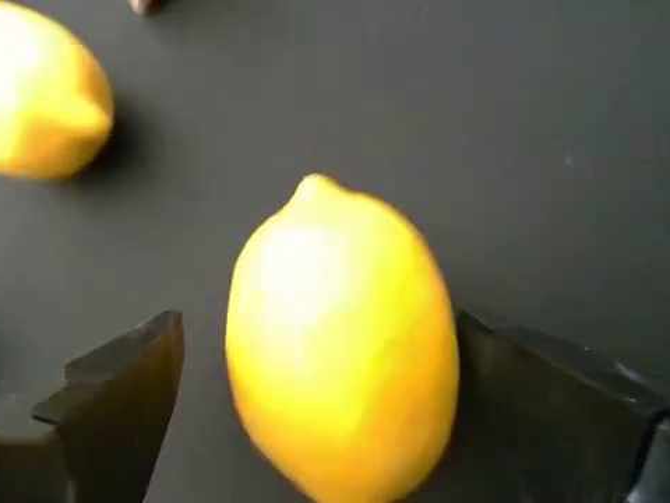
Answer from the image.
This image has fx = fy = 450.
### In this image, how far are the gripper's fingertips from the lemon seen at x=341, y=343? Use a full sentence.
Measured from the fingertips, the lemon seen at x=341, y=343 is 2.8 centimetres away.

